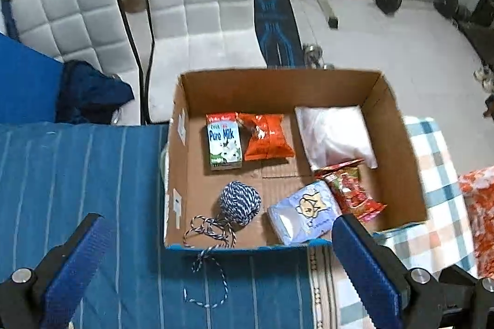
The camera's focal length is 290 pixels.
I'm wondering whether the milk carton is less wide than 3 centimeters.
No
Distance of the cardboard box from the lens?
37.2 centimeters
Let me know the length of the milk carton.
8.9 centimeters
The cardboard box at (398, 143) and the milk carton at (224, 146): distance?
27.2 centimeters
